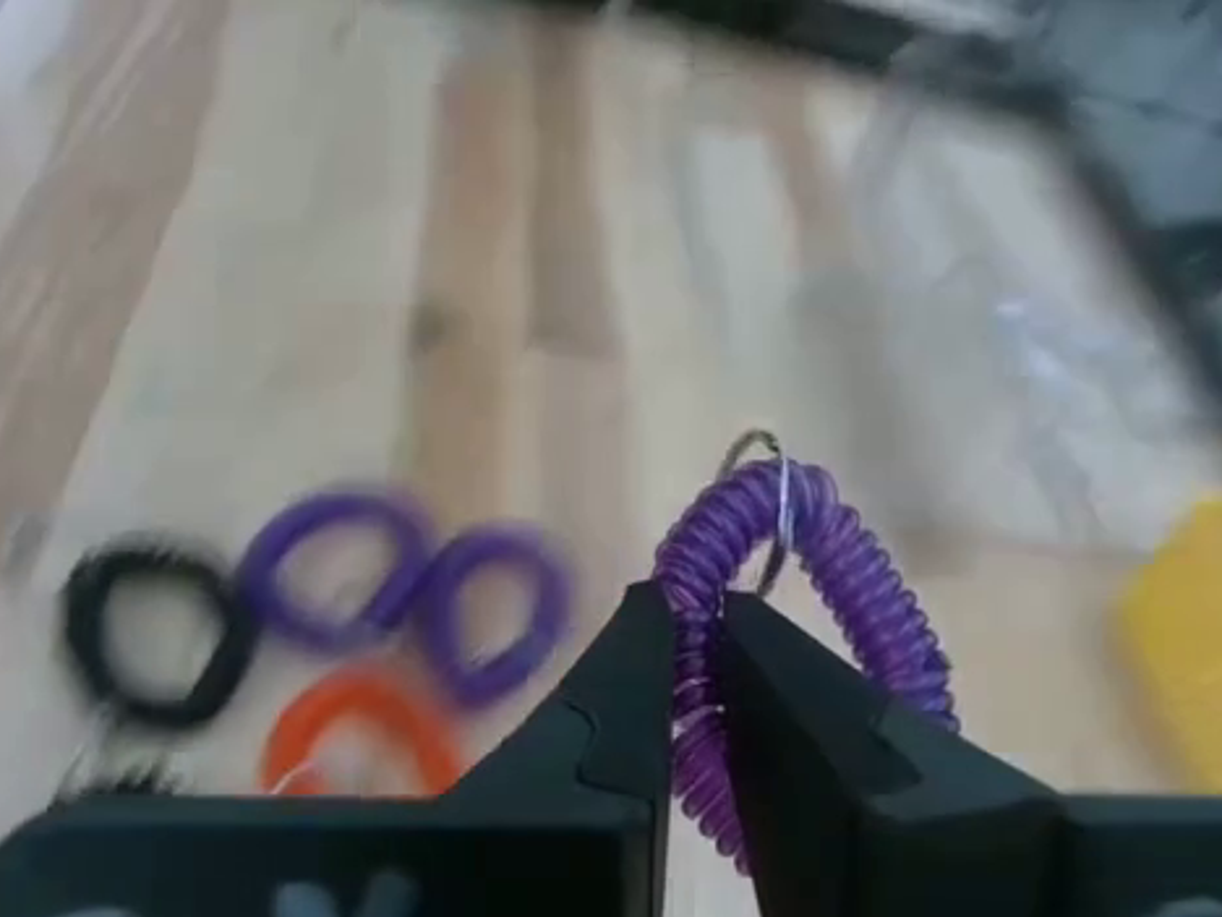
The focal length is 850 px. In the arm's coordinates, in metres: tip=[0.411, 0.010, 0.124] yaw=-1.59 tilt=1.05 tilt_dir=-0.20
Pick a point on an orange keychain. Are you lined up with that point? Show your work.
Orange keychain: at (359, 693)
Spot straight below the gripper: (495, 864)
Offset right in the image ≈ -0.039 m
Offset up in the image ≈ 0.039 m
Image right, in the arm's axes = (cos(yaw), sin(yaw)) = (cos(-1.59), sin(-1.59)) = (-0.019, -1.000)
Image up, in the arm's axes = (-sin(yaw), cos(yaw)) = (1.000, -0.019)
Move = offset right × image right + offset up × image up = -0.039 × (-0.019, -1.000) + 0.039 × (1.000, -0.019) = (0.040, 0.038) m
New position = tip + move = (0.411, 0.010) + (0.040, 0.038) = (0.451, 0.048) m
Distance to move = √(0.040² + 0.038²) = 0.055 m
Lined up (within 0.02 m)? 0.055 ≥ 0.02, so no
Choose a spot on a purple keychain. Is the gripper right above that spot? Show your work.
Purple keychain: at (429, 576)
Spot straight below the gripper: (495, 864)
Offset right in the image ≈ -0.026 m
Offset up in the image ≈ 0.076 m
Image right, in the arm's axes = (cos(yaw), sin(yaw)) = (cos(-1.59), sin(-1.59)) = (-0.019, -1.000)
Image up, in the arm's axes = (-sin(yaw), cos(yaw)) = (1.000, -0.019)
Move = offset right × image right + offset up × image up = -0.026 × (-0.019, -1.000) + 0.076 × (1.000, -0.019) = (0.076, 0.025) m
New position = tip + move = (0.411, 0.010) + (0.076, 0.025) = (0.487, 0.035) m
Distance to move = √(0.076² + 0.025²) = 0.080 m
Lined up (within 0.02 m)? 0.080 ≥ 0.02, so no
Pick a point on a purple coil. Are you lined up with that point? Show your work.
Purple coil: at (729, 518)
Spot straight below the gripper: (495, 864)
Offset right in the image ≈ 0.003 m
Offset up in the image ≈ 0.012 m
Image right, in the arm's axes = (cos(yaw), sin(yaw)) = (cos(-1.59), sin(-1.59)) = (-0.019, -1.000)
Image up, in the arm's axes = (-sin(yaw), cos(yaw)) = (1.000, -0.019)
Move = offset right × image right + offset up × image up = 0.003 × (-0.019, -1.000) + 0.012 × (1.000, -0.019) = (0.012, -0.003) m
New position = tip + move = (0.411, 0.010) + (0.012, -0.003) = (0.423, 0.007) m
Distance to move = √(0.012² + (-0.003)²) = 0.012 m
Lined up (within 0.02 m)? 0.012 < 0.02, so yes
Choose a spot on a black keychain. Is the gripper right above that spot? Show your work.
Black keychain: at (131, 563)
Spot straight below the gripper: (495, 864)
Offset right in the image ≈ -0.102 m
Offset up in the image ≈ 0.064 m
Image right, in the arm's axes = (cos(yaw), sin(yaw)) = (cos(-1.59), sin(-1.59)) = (-0.019, -1.000)
Image up, in the arm's axes = (-sin(yaw), cos(yaw)) = (1.000, -0.019)
Move = offset right × image right + offset up × image up = -0.102 × (-0.019, -1.000) + 0.064 × (1.000, -0.019) = (0.066, 0.101) m
New position = tip + move = (0.411, 0.010) + (0.066, 0.101) = (0.477, 0.111) m
Distance to move = √(0.066² + 0.101²) = 0.121 m
Lined up (within 0.02 m)? 0.121 ≥ 0.02, so no
